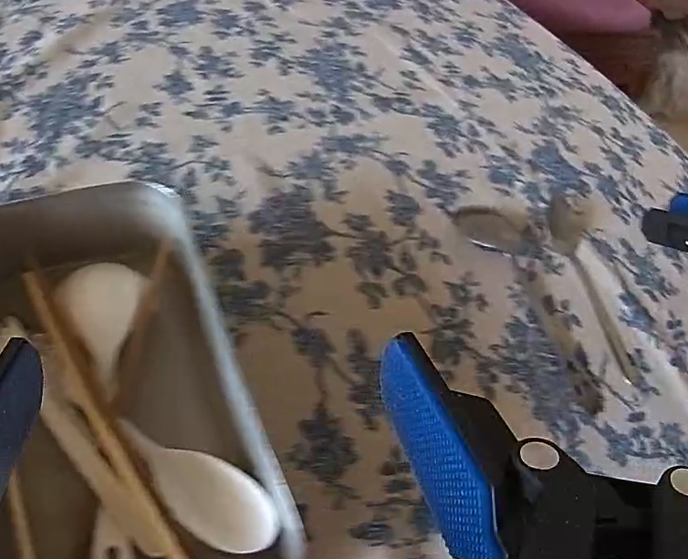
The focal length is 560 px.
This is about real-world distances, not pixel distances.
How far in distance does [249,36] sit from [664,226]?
0.396m

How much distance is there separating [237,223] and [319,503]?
17.4 cm

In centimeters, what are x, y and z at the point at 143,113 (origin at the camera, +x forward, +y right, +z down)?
(38.8, -14.8, -12.4)

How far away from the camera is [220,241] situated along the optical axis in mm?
323

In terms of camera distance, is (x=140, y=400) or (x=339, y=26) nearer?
(x=140, y=400)

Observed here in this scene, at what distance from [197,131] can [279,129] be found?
0.198 feet

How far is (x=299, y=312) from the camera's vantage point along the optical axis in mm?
302

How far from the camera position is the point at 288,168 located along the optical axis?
37.5 centimetres

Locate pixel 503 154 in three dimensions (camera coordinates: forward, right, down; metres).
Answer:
(0.428, 0.129, -0.094)

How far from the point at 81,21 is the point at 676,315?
1.898 feet

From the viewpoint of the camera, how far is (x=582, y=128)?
48.0 centimetres

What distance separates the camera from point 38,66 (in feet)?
1.332

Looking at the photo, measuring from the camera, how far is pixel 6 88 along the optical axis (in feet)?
1.247

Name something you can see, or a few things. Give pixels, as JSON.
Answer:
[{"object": "metal tray", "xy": [268, 454]}]

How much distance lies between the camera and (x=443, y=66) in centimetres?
50.6

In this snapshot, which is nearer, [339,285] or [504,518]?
[504,518]

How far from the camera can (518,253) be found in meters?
0.361

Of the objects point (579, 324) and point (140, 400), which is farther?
point (579, 324)
